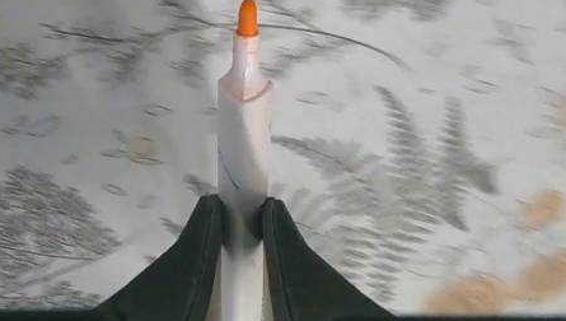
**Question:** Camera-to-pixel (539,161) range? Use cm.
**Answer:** Approx. 21.4 centimetres.

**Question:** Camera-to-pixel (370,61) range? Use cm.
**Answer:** Approx. 17.9 centimetres.

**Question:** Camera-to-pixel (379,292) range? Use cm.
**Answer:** Approx. 23.5 centimetres.

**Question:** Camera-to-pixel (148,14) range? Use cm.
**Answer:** Approx. 15.8 centimetres.

